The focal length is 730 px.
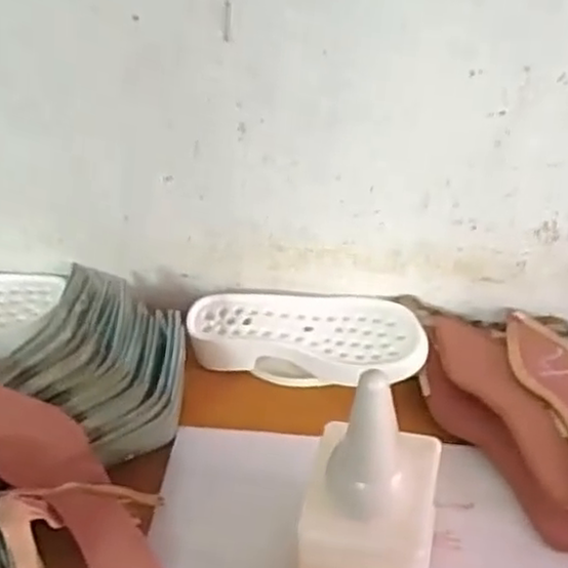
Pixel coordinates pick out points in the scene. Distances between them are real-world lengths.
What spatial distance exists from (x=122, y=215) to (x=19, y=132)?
120 mm

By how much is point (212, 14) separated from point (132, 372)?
31.9 cm

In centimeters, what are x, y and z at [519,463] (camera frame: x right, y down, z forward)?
(22.4, 17.2, 66.5)

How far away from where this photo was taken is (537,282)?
758mm

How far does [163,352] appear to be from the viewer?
0.707 meters

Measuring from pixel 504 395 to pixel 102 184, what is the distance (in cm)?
45.4

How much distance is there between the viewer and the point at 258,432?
29.24 inches

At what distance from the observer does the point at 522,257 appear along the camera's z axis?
74.1cm

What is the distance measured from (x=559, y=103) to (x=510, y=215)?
0.381 ft

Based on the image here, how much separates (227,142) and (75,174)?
0.162 meters

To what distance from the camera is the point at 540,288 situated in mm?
765

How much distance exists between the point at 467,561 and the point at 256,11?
0.498 meters

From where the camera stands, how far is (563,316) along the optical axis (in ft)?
2.576

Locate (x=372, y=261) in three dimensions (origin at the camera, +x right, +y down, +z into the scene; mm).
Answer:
(95, -19, 776)

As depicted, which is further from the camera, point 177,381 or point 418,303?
point 418,303

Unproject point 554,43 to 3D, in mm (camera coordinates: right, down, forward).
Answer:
(218, -188, 608)

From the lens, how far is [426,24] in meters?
0.617

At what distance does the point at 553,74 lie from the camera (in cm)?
62.4

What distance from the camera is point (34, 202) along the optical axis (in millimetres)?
791
